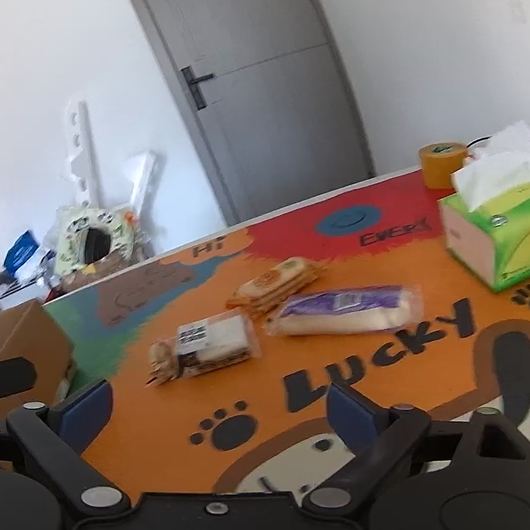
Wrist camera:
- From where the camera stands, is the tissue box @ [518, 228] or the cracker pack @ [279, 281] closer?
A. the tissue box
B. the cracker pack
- A. the tissue box
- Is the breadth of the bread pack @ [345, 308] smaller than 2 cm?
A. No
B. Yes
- A. No
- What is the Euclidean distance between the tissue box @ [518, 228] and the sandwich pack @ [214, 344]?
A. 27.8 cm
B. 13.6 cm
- A. 27.8 cm
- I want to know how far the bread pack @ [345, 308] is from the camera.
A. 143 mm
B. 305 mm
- B. 305 mm
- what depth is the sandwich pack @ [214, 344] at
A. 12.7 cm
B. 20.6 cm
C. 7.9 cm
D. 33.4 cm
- D. 33.4 cm
